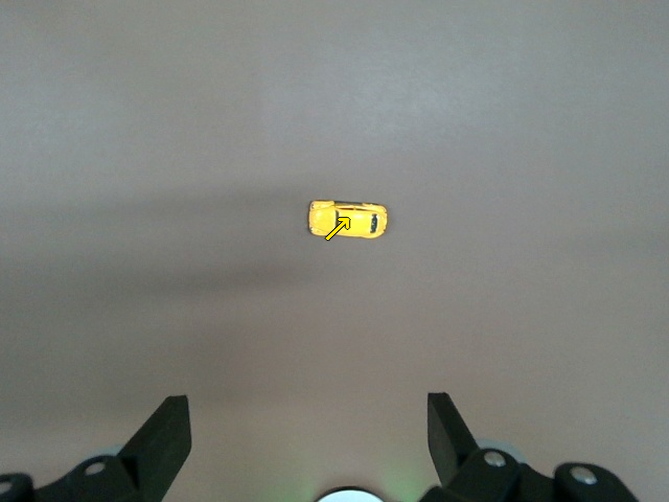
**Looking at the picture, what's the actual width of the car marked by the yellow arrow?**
4.5 centimeters wide.

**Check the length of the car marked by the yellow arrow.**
About 10.8 centimeters.

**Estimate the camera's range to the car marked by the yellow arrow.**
The car marked by the yellow arrow sits about 54.1 centimeters away.

